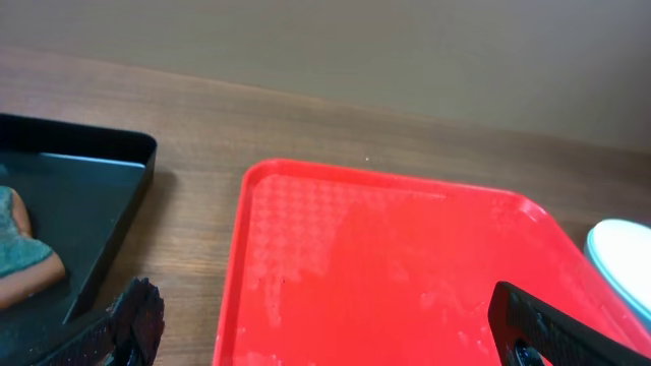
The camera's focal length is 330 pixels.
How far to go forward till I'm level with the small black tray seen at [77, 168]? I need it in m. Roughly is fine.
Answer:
Approximately 0.23 meters.
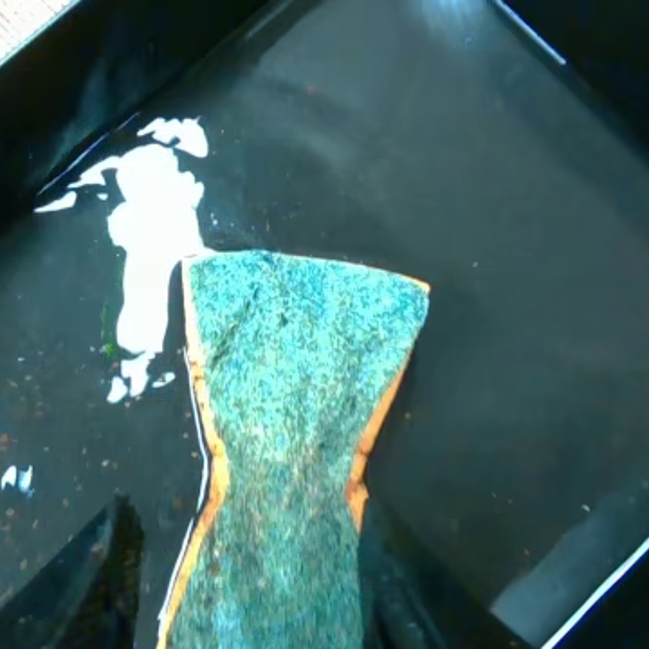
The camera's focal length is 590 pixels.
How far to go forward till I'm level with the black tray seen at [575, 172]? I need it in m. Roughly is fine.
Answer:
Approximately 0.09 meters.
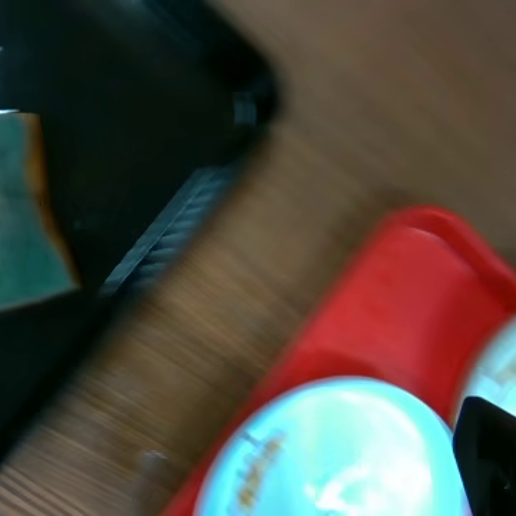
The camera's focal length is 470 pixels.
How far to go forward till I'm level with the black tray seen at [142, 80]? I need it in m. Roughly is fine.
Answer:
Approximately 0.21 meters.
